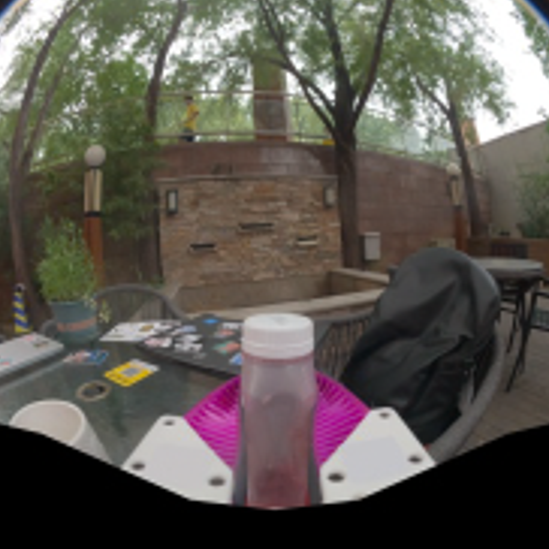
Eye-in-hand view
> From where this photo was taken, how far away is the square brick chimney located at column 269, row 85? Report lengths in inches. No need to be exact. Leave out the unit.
132
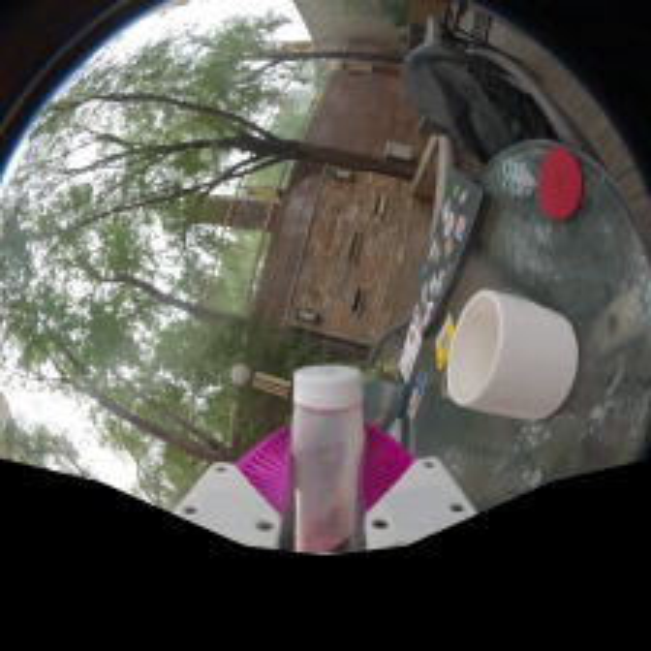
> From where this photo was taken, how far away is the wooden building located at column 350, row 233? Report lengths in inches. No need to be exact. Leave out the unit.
135
